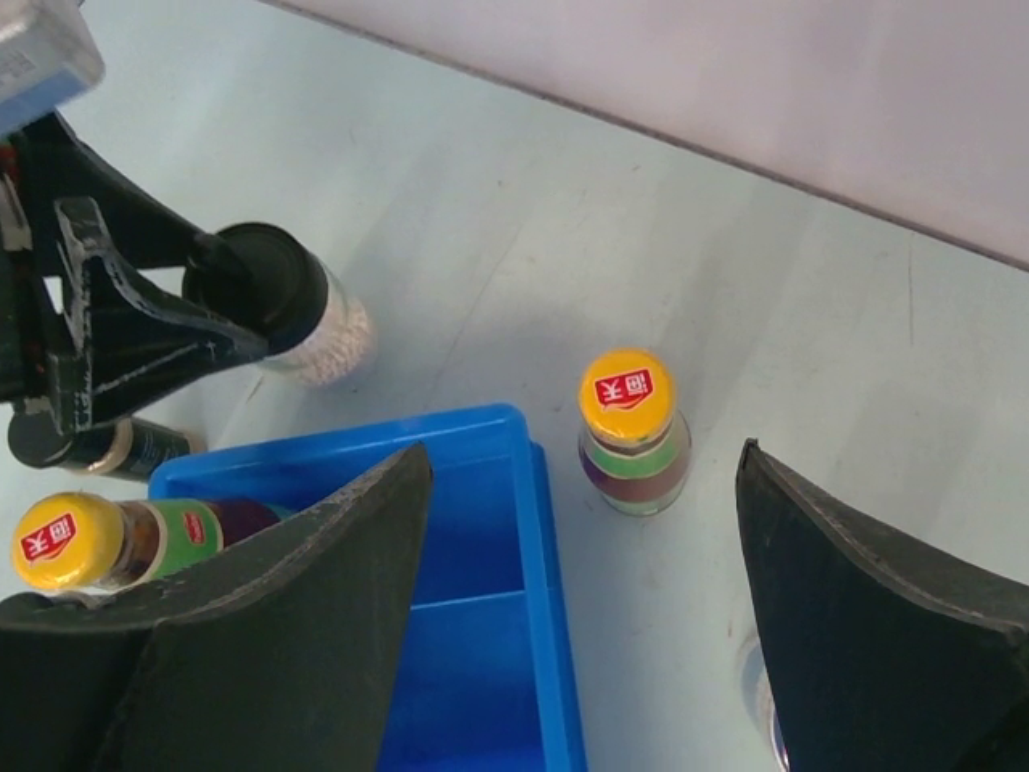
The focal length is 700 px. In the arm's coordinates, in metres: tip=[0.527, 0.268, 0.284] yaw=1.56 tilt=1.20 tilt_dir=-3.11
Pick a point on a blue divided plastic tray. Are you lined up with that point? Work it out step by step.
Blue divided plastic tray: pixel (484, 695)
Going straight down, the gripper lands at: (635, 553)
Offset right in the image: about -0.085 m
Offset up in the image: about -0.077 m
Image right, in the arm's axes = (cos(yaw), sin(yaw)) = (cos(1.56), sin(1.56)) = (0.011, 1.000)
Image up, in the arm's axes = (-sin(yaw), cos(yaw)) = (-1.000, 0.011)
Move = offset right * image right + offset up * image up = -0.085 * (0.011, 1.000) + (-0.077) * (-1.000, 0.011) = (0.076, -0.086) m
Goal = tip + move = (0.527, 0.268) + (0.076, -0.086) = (0.603, 0.182) m
Distance to move = sqrt(0.076^2 + (-0.086)^2) = 0.115 m
Lined up (within 0.02 m)? 0.115 >= 0.02, so no
